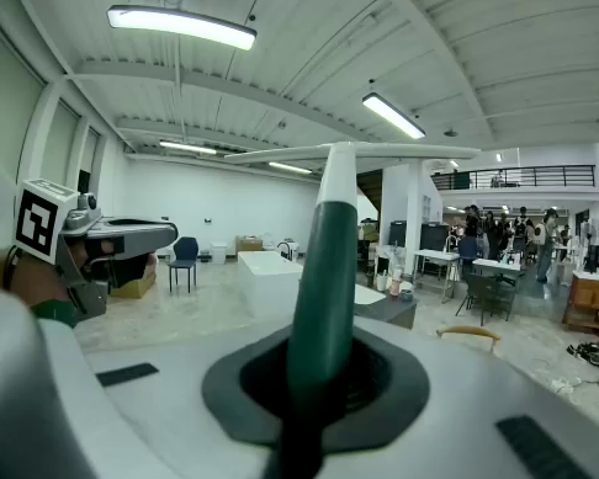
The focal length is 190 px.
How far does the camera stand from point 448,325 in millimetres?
1938

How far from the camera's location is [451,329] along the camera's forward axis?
864mm

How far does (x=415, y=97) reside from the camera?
1.676 metres

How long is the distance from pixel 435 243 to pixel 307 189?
4.239 metres

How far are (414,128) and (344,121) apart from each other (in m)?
1.162

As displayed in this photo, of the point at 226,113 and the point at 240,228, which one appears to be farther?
the point at 240,228

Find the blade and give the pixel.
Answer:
(343, 153)

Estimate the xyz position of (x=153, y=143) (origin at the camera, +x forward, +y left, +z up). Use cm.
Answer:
(374.0, 375.1, 227.7)

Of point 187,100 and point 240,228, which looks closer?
point 187,100

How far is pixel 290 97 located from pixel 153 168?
13.606 ft

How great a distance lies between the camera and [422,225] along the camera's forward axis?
3.411 m

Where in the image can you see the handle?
(324,259)

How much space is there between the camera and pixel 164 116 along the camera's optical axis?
2.569 metres

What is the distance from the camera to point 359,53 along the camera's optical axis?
1213 mm

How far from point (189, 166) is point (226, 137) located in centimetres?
181.6

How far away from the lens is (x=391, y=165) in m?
3.858

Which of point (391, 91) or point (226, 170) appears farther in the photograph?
point (226, 170)

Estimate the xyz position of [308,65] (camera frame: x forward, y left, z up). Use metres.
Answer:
(1.496, -0.049, 1.846)

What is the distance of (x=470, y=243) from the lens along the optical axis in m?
2.784
